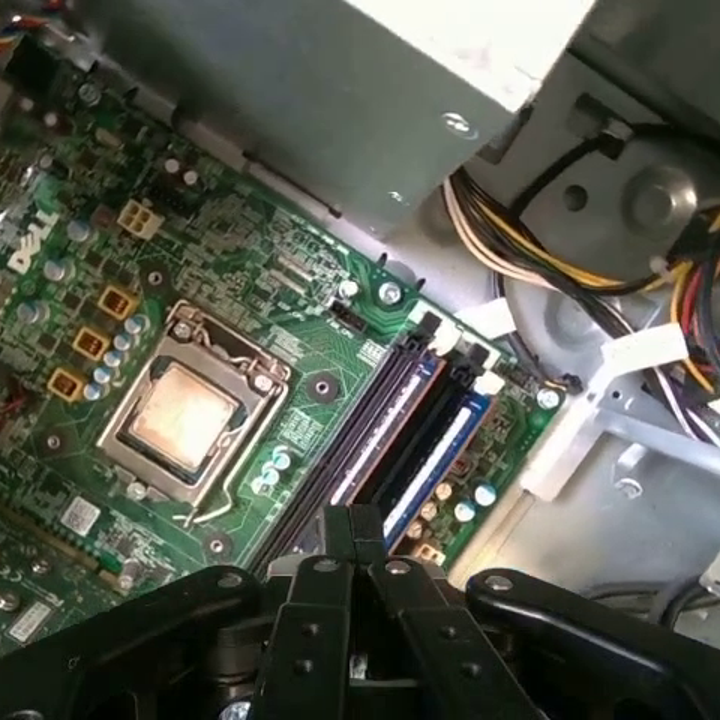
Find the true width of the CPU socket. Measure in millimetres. 51 millimeters
